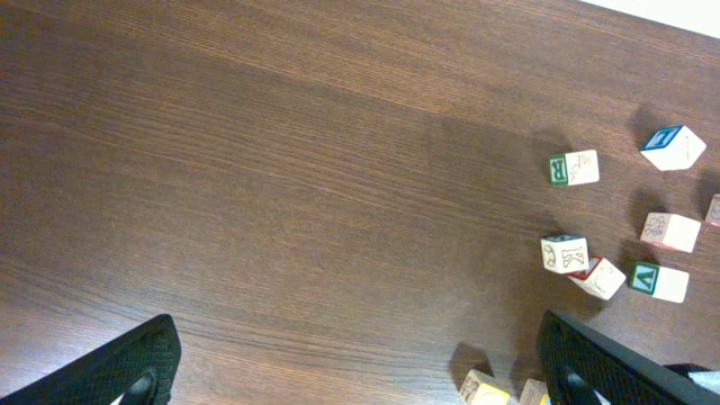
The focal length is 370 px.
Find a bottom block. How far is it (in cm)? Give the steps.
Position in the image: (660, 281)
Opposite edges: (656, 297), (663, 267)
Span in pixels = √((663 − 656)² + (297 − 267)²) = 31 px
Actual span ≈ 3.1 cm
Distance = focal length × actual span ÷ span in pixels = 370 × 3.1 ÷ 31 = 37.0 cm
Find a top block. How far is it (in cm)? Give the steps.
Position in the image: (673, 147)
Opposite edges: (656, 133), (691, 164)
Span in pixels = √((691 − 656)² + (164 − 133)²) = 47 px
Actual span ≈ 4.3 cm
Distance = focal length × actual span ÷ span in pixels = 370 × 4.3 ÷ 47 = 33.9 cm
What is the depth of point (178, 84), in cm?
34.9
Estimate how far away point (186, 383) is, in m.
0.354
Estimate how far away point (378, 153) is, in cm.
36.2
